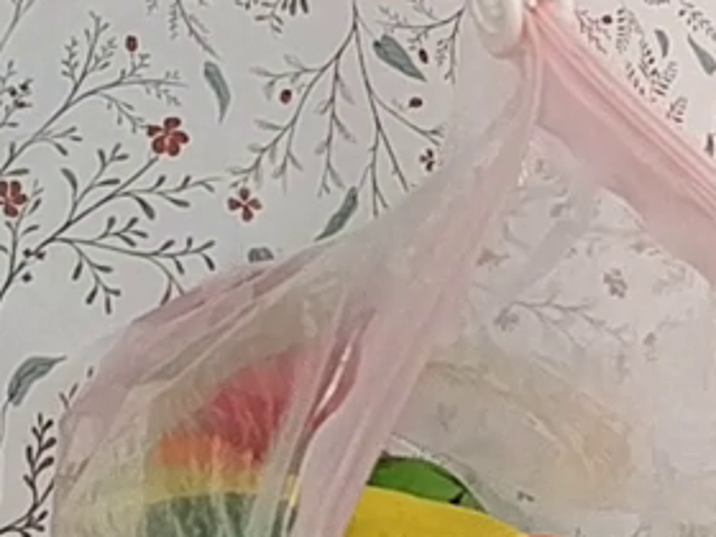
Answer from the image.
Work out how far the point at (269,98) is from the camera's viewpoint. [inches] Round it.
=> Its depth is about 16 inches.
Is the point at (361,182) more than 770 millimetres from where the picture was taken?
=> No
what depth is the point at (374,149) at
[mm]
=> 424 millimetres.
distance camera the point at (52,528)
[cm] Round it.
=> It's 31 centimetres away.
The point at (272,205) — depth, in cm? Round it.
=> The depth is 39 centimetres.
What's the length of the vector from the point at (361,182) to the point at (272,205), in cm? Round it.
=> That's roughly 5 centimetres.
